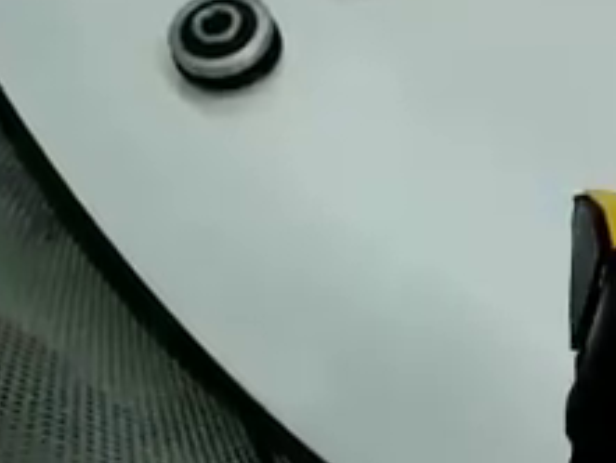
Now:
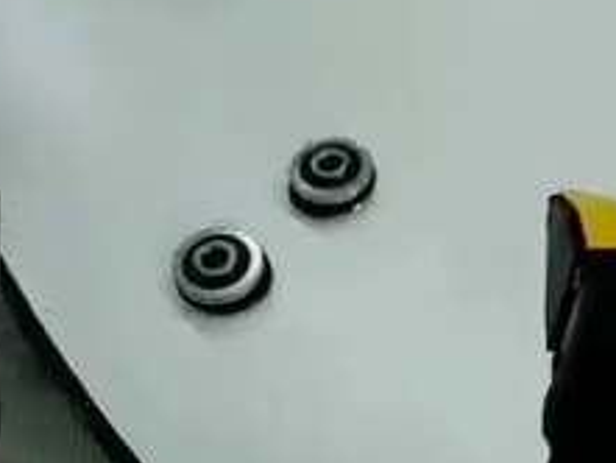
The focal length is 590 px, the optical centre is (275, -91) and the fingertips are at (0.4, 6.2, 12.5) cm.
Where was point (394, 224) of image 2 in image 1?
out of view
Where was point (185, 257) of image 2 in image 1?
[183, 25]
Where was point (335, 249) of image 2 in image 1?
[349, 16]
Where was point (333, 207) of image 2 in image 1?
out of view
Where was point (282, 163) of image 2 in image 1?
out of view
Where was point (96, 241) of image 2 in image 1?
[84, 27]
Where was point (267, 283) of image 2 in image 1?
[275, 52]
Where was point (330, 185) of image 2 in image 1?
out of view
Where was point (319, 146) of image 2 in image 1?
out of view
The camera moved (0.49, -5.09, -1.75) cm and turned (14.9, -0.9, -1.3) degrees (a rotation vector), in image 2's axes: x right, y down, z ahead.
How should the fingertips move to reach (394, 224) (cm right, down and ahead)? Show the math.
In image 1: out of view, so can't triangulate
Depth by eye ~ 25.2 cm
Right of the camera ~ 5.7 cm
Down from the camera ~ 15.2 cm
Offset = (right, down, depth) - fingertips = (5.7, 15.2, 25.2) - (0.4, 6.2, 12.5) = (5.3, 9.0, 12.7) cm
Between the fingers? no
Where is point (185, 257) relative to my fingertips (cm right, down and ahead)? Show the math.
In image 1: (183, 25)
Lens distortion: too large to triangulate
Depth by eye ~ 23.1 cm
Right of the camera ~ -4.1 cm
Down from the camera ~ 15.7 cm
Offset = (right, down, depth) - fingertips = (-4.1, 15.7, 23.1) - (0.4, 6.2, 12.5) = (-4.5, 9.5, 10.6) cm
Between the fingers? no
